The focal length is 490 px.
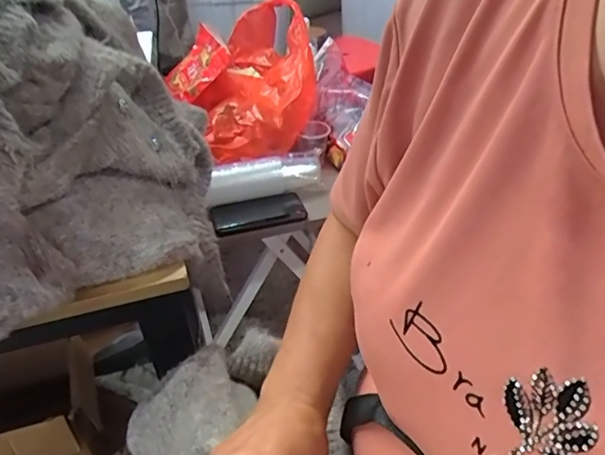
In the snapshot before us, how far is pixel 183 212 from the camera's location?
0.537 metres

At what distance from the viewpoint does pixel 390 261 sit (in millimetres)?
268

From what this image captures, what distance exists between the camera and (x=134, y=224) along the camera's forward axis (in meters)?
0.475

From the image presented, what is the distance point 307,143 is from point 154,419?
0.624m

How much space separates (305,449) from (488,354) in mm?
152

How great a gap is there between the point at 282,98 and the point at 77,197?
20.64 inches

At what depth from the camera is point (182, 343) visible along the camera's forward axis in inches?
48.46

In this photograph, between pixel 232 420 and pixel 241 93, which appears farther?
pixel 241 93

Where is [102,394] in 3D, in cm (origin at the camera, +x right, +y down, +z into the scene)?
(-46.1, 38.6, 112.0)

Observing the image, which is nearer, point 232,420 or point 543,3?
point 543,3

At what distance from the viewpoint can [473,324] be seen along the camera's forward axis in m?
0.219

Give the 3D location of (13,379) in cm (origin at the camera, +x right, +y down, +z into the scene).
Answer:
(-62.0, 32.7, 103.4)

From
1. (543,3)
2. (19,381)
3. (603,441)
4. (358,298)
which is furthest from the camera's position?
(19,381)

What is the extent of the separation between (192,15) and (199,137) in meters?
1.186

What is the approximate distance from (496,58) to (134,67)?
1.395 ft

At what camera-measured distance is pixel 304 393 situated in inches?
13.49

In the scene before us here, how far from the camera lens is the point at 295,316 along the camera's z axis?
39.1cm

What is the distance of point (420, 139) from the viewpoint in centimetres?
25.5

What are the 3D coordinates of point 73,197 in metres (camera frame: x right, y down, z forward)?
(-0.212, -0.027, 0.448)

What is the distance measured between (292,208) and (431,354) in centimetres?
65.0

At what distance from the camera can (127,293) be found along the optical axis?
458mm

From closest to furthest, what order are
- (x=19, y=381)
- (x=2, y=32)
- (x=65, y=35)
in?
1. (x=2, y=32)
2. (x=65, y=35)
3. (x=19, y=381)

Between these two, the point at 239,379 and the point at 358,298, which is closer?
the point at 358,298
